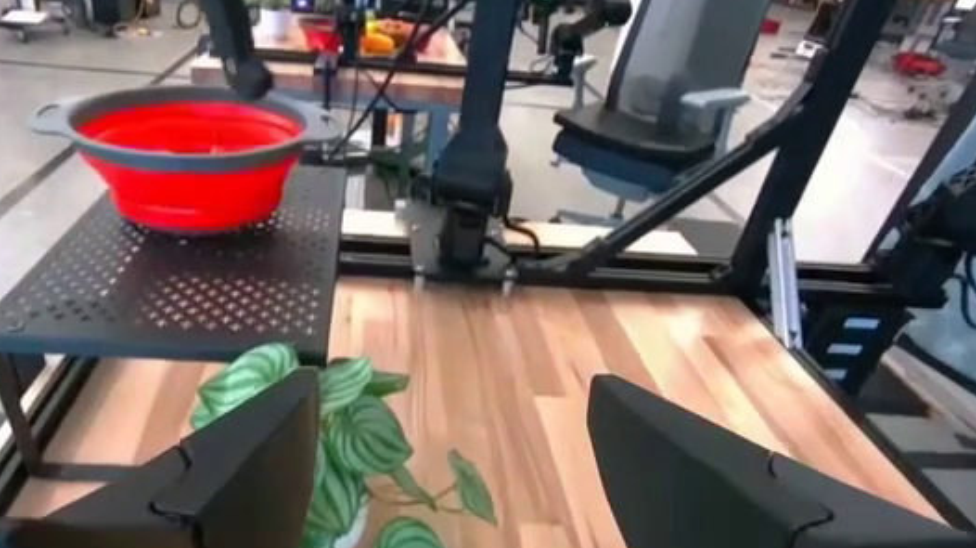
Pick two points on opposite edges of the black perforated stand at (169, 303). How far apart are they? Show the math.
Real size ≈ 30.8 cm
Endpoints: (0, 397), (340, 209)
Apparent size = √((340 - 0)² + (397 - 209)²) = 389 px
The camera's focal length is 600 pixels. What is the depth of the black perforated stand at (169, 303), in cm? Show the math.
Distance from the camera = focal length × real size / apparent size = 600 × 30.8 / 389 = 47.5 cm
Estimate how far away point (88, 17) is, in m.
5.341
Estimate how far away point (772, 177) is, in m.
0.698
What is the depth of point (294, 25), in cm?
209.1
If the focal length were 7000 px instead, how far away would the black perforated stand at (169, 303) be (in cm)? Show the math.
Distance from the camera = focal length × real size / apparent size = 7000 × 30.8 / 389 = 554.2 cm
